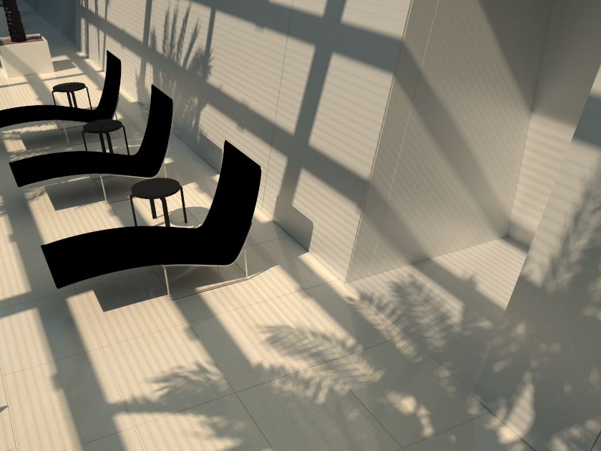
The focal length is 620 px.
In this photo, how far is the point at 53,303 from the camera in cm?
607

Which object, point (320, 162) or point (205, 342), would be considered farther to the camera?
point (320, 162)

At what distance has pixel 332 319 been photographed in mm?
5729

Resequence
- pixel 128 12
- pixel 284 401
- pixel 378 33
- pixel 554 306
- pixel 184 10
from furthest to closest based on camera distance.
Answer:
pixel 128 12 > pixel 184 10 > pixel 378 33 > pixel 284 401 > pixel 554 306

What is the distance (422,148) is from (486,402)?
2550 mm

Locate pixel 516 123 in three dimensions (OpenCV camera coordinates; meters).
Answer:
(2.16, -0.99, 6.55)

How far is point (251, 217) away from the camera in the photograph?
6161mm

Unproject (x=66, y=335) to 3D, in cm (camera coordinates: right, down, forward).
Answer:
(-213, 99, 558)

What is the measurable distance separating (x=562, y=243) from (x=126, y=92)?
10.8 meters

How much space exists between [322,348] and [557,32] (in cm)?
362

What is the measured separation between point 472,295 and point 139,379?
3240 millimetres

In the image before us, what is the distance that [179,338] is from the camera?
5.51 meters

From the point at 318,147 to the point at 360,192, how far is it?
36.5 inches

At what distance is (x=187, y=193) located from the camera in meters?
8.48

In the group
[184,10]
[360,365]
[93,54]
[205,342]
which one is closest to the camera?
[360,365]

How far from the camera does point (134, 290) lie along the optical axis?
247 inches

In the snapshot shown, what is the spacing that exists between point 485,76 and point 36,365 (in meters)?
4.79

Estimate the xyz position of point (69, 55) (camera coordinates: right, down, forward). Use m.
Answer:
(-5.75, -4.13, 16.52)

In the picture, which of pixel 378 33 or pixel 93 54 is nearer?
pixel 378 33

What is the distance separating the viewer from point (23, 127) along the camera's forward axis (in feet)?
36.9

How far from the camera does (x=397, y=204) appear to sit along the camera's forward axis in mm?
6231

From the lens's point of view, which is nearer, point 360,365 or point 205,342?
point 360,365

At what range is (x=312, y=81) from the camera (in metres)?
6.84
